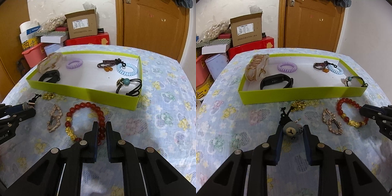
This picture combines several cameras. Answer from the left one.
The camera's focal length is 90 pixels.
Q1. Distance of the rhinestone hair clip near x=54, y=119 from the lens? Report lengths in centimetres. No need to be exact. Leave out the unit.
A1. 14

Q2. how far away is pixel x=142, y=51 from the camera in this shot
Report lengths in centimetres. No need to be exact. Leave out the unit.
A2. 31

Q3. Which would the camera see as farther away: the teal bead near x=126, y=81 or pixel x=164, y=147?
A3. teal bead near x=126, y=81

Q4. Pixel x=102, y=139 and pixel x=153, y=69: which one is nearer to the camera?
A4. pixel x=102, y=139

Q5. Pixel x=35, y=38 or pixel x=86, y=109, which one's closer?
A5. pixel x=86, y=109

